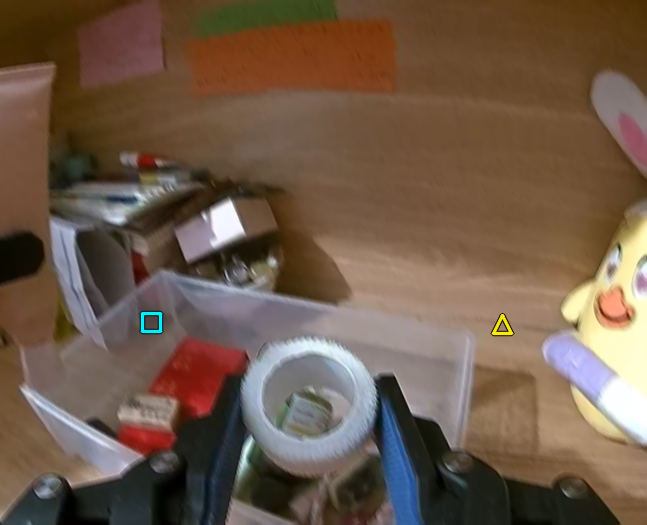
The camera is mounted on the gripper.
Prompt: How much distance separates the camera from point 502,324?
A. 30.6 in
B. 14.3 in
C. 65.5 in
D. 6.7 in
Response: B. 14.3 in

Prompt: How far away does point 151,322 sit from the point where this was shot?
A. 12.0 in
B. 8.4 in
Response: A. 12.0 in

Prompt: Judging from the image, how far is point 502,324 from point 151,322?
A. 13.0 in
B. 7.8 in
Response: A. 13.0 in

